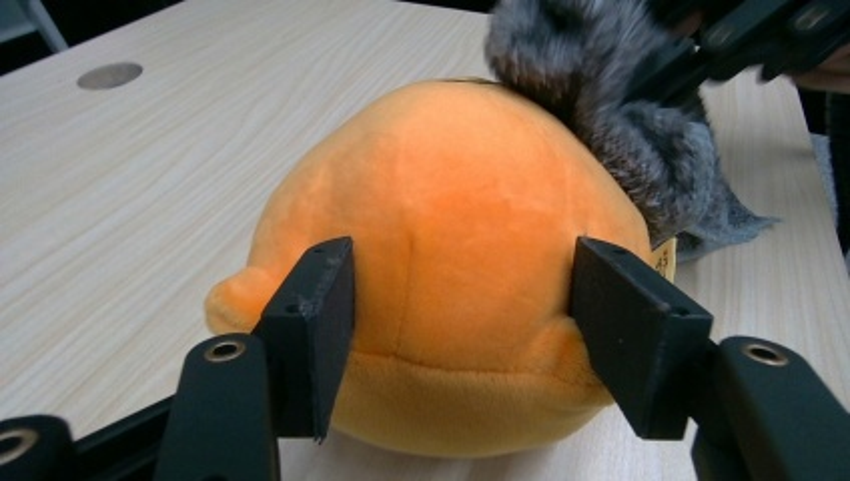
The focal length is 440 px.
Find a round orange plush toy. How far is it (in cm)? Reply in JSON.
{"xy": [452, 201], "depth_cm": 9.2}
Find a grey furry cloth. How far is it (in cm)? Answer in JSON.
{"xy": [624, 131], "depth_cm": 13.7}
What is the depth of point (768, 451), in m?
0.049
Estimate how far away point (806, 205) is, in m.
0.241
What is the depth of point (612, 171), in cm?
13.8
